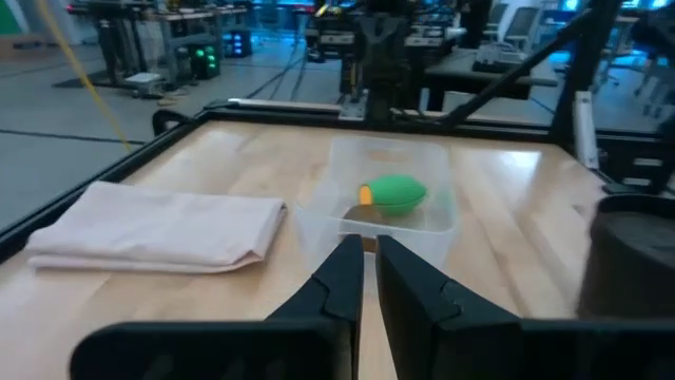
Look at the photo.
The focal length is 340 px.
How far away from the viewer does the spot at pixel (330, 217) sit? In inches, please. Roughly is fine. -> 11 inches
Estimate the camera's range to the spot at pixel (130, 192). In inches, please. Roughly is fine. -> 16 inches
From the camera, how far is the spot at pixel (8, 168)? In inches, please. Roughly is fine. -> 84 inches
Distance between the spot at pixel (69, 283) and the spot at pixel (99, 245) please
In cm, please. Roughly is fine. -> 4 centimeters
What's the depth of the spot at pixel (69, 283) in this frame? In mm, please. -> 307 millimeters
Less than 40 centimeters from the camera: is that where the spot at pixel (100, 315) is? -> yes
